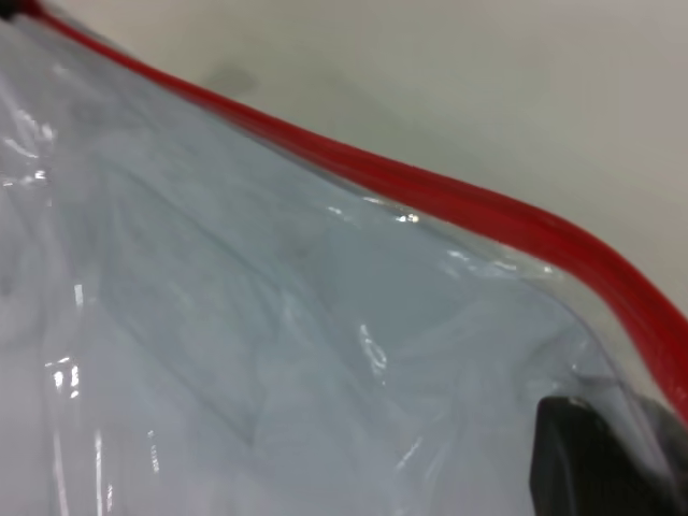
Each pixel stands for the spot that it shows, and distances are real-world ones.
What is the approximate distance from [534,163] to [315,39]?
132 millimetres

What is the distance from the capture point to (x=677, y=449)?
113 mm

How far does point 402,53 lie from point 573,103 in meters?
0.085

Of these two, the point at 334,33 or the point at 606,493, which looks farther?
the point at 334,33

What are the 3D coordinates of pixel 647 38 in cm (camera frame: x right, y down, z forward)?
(13.8, -10.1, 29.4)

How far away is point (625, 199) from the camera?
26.7 centimetres

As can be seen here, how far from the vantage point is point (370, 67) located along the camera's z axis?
12.70 inches

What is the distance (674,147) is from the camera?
27.1 centimetres

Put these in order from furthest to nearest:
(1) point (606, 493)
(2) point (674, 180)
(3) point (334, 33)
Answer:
1. (3) point (334, 33)
2. (2) point (674, 180)
3. (1) point (606, 493)

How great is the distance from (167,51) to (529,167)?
204 millimetres

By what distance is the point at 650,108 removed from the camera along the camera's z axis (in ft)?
0.921

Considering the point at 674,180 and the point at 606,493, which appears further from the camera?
the point at 674,180

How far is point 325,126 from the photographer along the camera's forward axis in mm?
314

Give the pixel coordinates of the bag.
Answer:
(215,323)

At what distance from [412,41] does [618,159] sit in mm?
115

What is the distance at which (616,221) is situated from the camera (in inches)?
10.41

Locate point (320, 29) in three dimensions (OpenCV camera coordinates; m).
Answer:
(-0.009, -0.121, 0.339)

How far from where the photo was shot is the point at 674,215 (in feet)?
0.854
